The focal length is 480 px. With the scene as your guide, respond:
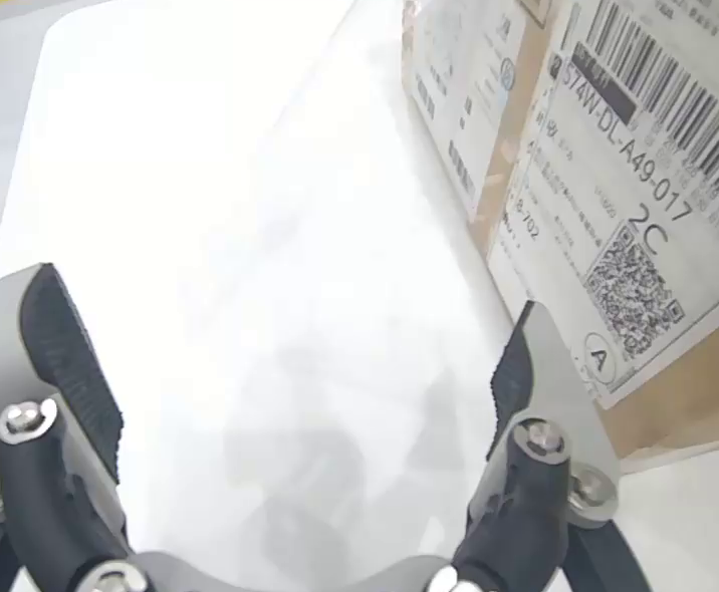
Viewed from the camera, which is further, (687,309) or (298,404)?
(298,404)

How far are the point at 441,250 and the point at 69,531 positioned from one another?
0.193 meters

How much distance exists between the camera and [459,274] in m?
0.222

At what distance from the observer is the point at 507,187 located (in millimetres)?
176

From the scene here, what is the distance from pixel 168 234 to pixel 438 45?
0.156 meters

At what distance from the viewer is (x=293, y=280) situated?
22.4 cm

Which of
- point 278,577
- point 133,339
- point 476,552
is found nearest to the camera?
point 476,552

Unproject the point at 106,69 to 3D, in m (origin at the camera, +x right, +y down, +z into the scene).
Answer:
(-0.178, -0.162, 0.312)

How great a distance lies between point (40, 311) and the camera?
0.088 metres

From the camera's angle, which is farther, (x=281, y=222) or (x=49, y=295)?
(x=281, y=222)

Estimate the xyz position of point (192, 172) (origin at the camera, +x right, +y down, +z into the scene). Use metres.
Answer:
(-0.094, -0.071, 0.260)

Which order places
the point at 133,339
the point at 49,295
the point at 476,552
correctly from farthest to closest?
the point at 133,339, the point at 49,295, the point at 476,552

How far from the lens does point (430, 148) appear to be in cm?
26.0

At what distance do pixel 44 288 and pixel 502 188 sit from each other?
152 mm

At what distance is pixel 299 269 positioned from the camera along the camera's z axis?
22.7 centimetres

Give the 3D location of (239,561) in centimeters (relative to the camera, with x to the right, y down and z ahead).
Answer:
(-4.2, 9.5, 16.7)

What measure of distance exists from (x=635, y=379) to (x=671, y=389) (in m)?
0.013

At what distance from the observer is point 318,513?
0.575 ft

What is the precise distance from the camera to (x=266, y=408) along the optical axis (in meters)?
0.194

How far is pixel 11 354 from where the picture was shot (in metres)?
0.073

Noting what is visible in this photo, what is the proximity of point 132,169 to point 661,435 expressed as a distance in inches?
10.59
